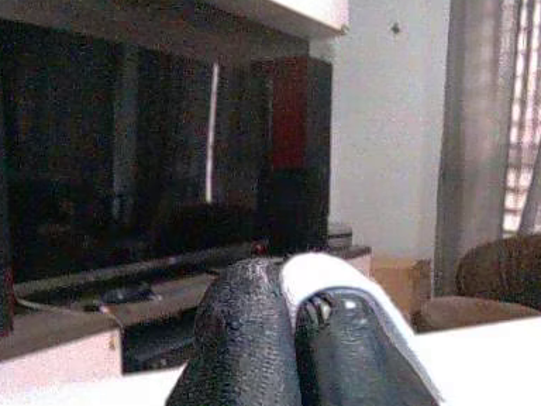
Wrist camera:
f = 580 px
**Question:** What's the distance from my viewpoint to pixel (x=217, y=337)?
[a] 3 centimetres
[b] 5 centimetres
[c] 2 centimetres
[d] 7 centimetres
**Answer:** d

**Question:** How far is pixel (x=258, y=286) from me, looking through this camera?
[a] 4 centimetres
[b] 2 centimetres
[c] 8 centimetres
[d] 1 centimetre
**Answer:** c

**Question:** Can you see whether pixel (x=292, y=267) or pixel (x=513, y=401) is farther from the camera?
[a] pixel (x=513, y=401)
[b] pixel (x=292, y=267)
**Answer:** a

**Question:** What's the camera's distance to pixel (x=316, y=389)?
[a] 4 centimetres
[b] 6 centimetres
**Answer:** b

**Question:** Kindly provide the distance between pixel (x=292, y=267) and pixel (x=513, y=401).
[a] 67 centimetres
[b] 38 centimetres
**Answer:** a

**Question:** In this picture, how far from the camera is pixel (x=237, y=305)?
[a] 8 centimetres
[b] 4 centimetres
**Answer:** a

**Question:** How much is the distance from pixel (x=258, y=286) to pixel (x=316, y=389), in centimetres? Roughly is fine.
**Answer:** 2 centimetres.

